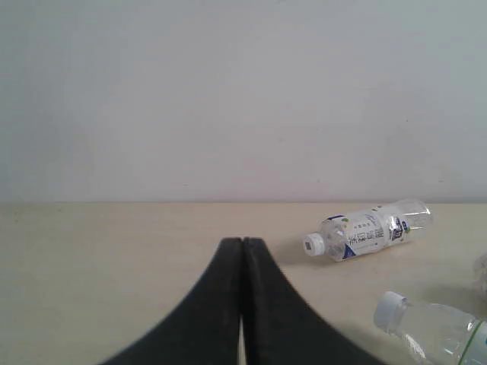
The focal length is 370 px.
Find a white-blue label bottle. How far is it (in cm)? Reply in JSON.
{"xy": [370, 229], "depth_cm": 52.9}
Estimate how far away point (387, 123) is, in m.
0.688
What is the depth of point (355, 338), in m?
0.406
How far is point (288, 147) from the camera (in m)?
0.687
